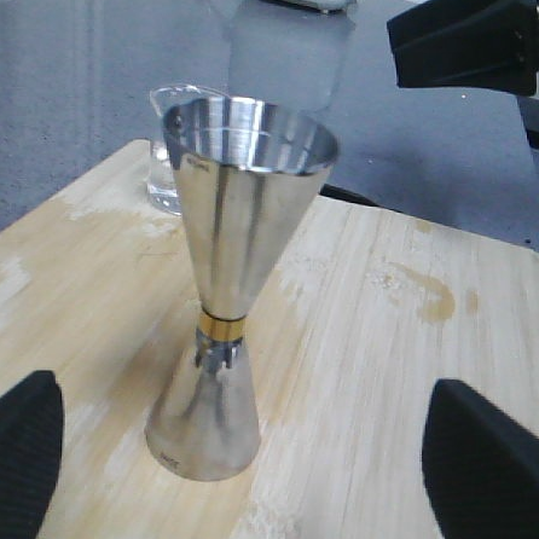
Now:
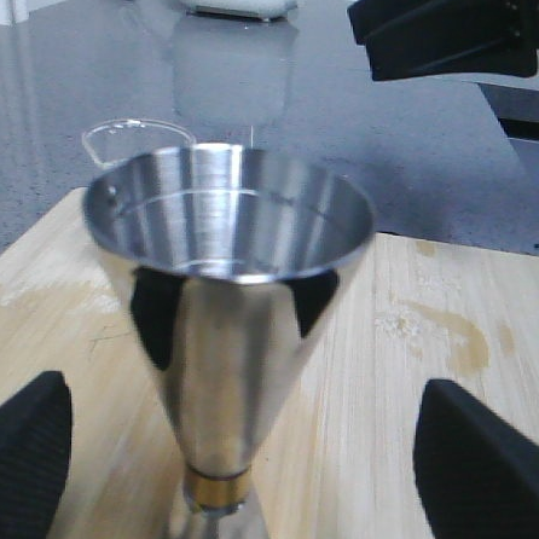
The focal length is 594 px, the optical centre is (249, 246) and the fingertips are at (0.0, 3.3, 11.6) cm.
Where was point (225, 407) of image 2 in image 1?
[232, 259]
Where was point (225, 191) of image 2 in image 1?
[249, 131]
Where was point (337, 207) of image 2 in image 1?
[316, 144]
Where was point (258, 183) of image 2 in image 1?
[270, 127]
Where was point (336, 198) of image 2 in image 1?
[316, 139]
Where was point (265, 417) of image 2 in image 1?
[256, 273]
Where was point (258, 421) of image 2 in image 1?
[251, 275]
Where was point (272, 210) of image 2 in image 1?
[277, 146]
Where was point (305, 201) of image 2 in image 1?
[298, 141]
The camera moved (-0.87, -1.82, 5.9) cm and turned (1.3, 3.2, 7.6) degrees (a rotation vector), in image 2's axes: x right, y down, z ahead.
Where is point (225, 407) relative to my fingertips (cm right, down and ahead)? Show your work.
In image 1: (232, 259)
Lens distortion: small
Corrected for the turn = (232, 259) rotated by (-1.3, -3.2, -7.6) degrees = (202, 277)
Parallax in y = 277 - 407 = -130 px
Pixels from centre = 277 - 246 = 31 px
Depth = (focal length * move down - pixels from centre * move ahead) / parallax = (594 * (-1.82) - 31 * 5.9) / (-130) = (-1081.08 - 182.9) / (-130) = -1263.98 / (-130) = 9.7 cm
Right of the camera = (x - centre x) * depth / focal length = (225 - 249) * 9.7 / 594 = -0.4 cm
Down from the camera = (y - centre y) * depth / focal length = (407 - 246) * 9.7 / 594 = 2.6 cm
From the fingertips = (right, down, depth) - fingertips = (-0.4, 2.6, 9.7) - (0.0, 3.3, 11.6) = (-0.4, -0.7, -1.9) cm
Would closing now pinch that exact spot? maybe
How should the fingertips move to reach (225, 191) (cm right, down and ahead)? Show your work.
In image 1: (249, 131)
Lens distortion: small
Corrected for the turn = (249, 131) rotated by (-1.3, -3.2, -7.6) degrees = (202, 148)
Parallax in y = 148 - 191 = -43 px
Pixels from centre = 148 - 246 = -98 px
Depth = (focal length * move down - pixels from centre * move ahead) / parallax = (594 * (-1.82) - (-98) * 5.9) / (-43) = (-1081.08 - (-578.2)) / (-43) = -502.88 / (-43) = 11.7 cm
Right of the camera = (x - centre x) * depth / focal length = (225 - 249) * 11.7 / 594 = -0.5 cm
Down from the camera = (y - centre y) * depth / focal length = (191 - 246) * 11.7 / 594 = -1.1 cm
From the fingertips = (right, down, depth) - fingertips = (-0.5, -1.1, 11.7) - (0.0, 3.3, 11.6) = (-0.5, -4.4, 0.1) cm
Would closing now pinch that exact spot? no
